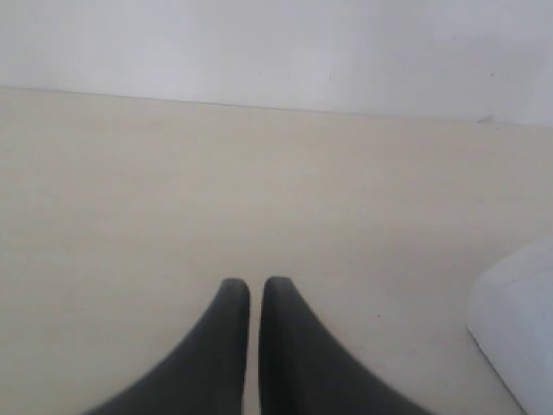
Query: Please report the distance between the lens and the spot at <258, 316>. Report lengths in cm. Tell me briefly.
Result: I'd say 11.1 cm.
Query: Work out how far the spot at <290, 6> is from the camera's viewpoint. Report lengths in cm. Tell me briefly.
Result: Around 60.5 cm.
Query: I want to know how far the spot at <367, 61> is from the camera. Report lengths in cm. Tell me briefly.
Result: About 65.2 cm from the camera.
